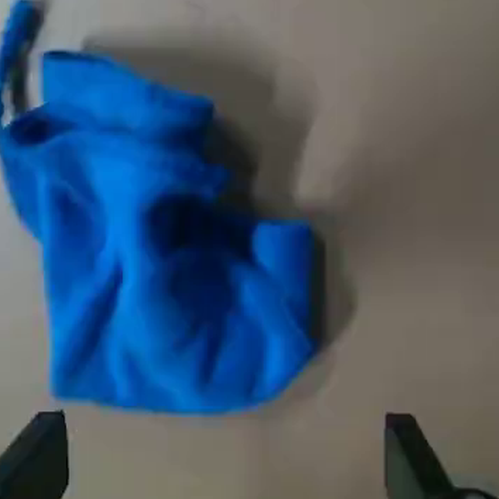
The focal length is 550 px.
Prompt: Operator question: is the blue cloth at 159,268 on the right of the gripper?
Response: Nope

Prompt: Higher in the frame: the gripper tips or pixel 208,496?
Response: In the frame, the gripper tips appear higher than pixel 208,496.

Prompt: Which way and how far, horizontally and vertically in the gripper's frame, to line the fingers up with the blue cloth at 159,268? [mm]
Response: It's 23 millimetres left and 39 millimetres up in the gripper's frame.

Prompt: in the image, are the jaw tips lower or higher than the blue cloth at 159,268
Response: The jaw tips are lower in the image.

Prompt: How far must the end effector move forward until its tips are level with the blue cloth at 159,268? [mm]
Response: Close to 24 millimetres.

